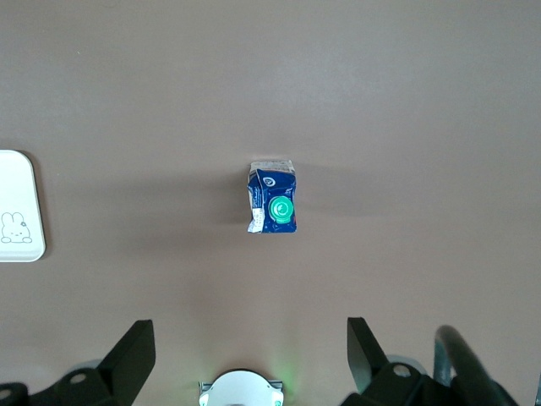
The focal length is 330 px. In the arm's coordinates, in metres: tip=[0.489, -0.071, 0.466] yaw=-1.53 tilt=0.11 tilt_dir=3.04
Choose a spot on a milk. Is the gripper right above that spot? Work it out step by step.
Milk: at (272, 209)
Spot straight below the gripper: (265, 202)
Offset right in the image ≈ 0.010 m
Offset up in the image ≈ -0.008 m
Image right, in the arm's axes = (cos(yaw), sin(yaw)) = (cos(-1.53), sin(-1.53)) = (0.041, -0.999)
Image up, in the arm's axes = (-sin(yaw), cos(yaw)) = (0.999, 0.041)
Move = offset right * image right + offset up * image up = 0.010 * (0.041, -0.999) + (-0.008) * (0.999, 0.041) = (-0.008, -0.010) m
New position = tip + move = (0.489, -0.071) + (-0.008, -0.010) = (0.481, -0.081) m
Distance to move = sqrt((-0.008)^2 + (-0.010)^2) = 0.013 m
Lined up (within 0.02 m)? 0.013 < 0.02, so yes
